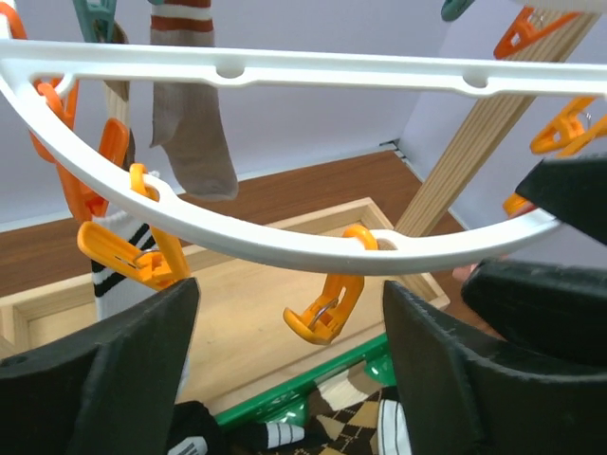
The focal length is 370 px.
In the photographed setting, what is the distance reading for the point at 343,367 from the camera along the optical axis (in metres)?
0.477

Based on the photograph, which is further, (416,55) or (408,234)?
(416,55)

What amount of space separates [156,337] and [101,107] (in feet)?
1.771

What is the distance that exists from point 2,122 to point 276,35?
40.2 centimetres

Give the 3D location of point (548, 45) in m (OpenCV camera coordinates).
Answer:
(0.213, -0.165, 0.326)

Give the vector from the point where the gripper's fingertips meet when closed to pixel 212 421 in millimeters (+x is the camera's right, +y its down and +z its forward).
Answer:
(-93, 175, 235)

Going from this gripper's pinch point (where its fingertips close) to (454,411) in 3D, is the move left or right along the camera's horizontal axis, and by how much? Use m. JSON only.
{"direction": "right", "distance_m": 0.039}

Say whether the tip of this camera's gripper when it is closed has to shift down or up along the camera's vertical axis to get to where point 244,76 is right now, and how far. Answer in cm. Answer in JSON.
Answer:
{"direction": "up", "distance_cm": 8.6}

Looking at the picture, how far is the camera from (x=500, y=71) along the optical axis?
145 millimetres

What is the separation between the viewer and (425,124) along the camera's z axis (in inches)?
33.91

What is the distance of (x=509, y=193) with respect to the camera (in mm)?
712

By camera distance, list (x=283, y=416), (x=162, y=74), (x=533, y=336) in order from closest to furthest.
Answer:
(x=533, y=336) < (x=162, y=74) < (x=283, y=416)

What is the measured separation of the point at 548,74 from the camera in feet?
0.483

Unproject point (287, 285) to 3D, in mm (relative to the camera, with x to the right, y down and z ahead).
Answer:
(-34, 87, 585)

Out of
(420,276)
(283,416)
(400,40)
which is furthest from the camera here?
(400,40)

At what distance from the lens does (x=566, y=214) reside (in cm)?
12.0

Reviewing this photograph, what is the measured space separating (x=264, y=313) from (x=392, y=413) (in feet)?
0.721

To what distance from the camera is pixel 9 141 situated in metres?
0.505

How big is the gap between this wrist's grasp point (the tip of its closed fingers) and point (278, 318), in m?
0.413

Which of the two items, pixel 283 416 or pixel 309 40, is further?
pixel 309 40

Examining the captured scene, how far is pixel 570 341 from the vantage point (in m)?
0.076

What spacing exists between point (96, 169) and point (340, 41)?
2.042ft

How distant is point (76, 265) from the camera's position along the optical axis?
55.0cm

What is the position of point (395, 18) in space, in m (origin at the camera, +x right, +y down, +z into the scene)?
(0.156, -0.383, 0.661)

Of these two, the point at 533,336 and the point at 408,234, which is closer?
the point at 533,336

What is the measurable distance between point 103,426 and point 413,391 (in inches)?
3.15

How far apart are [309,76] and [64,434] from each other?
138mm
